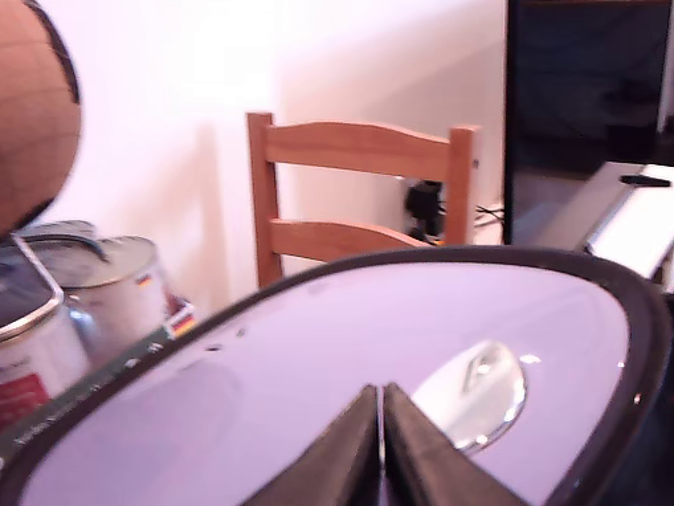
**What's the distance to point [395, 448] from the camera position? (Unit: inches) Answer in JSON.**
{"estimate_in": 4.1}

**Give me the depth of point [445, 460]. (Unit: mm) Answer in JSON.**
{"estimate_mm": 94}

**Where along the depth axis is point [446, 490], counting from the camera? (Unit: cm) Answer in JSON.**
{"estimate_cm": 8.5}

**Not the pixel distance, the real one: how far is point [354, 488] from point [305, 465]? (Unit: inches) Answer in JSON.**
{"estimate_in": 0.3}

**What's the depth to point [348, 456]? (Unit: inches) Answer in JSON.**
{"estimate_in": 3.8}

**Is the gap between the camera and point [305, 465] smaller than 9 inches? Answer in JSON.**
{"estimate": true}

